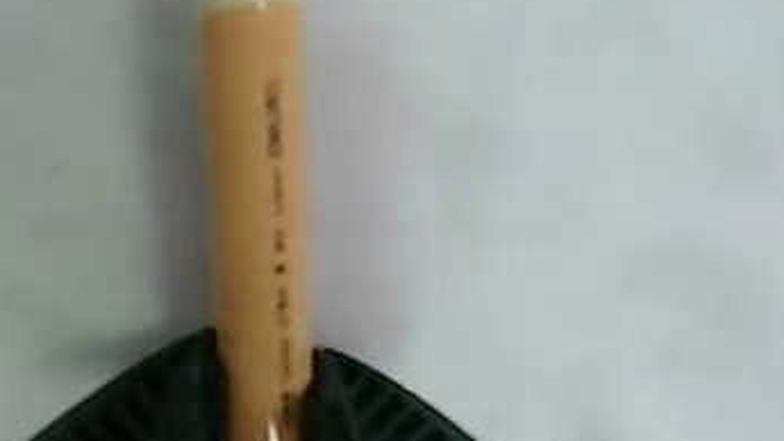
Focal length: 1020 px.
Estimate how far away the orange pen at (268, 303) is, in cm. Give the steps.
Actual size ≈ 1.2 cm
Edge pixels: (214, 305), (307, 302)
Apparent size = √((307 - 214)² + (305 - 302)²) = 93 px
Depth = focal length × actual size / apparent size = 1020 × 1.2 / 93 = 13.2 cm
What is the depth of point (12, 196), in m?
0.125
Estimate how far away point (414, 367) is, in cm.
13.7
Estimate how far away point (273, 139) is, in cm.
12.3
